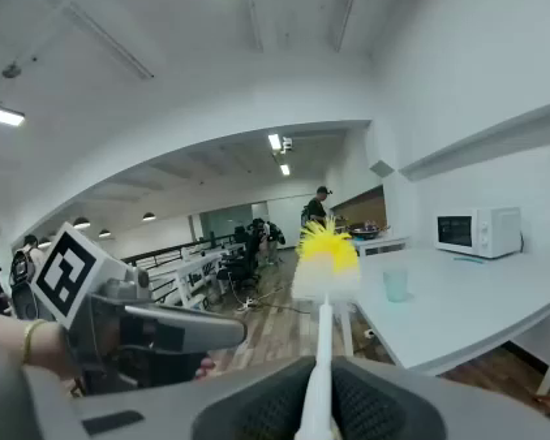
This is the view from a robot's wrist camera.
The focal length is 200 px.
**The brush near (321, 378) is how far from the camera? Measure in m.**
0.08

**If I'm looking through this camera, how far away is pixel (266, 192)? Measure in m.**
5.59

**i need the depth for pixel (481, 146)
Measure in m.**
0.87

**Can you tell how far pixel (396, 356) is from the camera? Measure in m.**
0.26

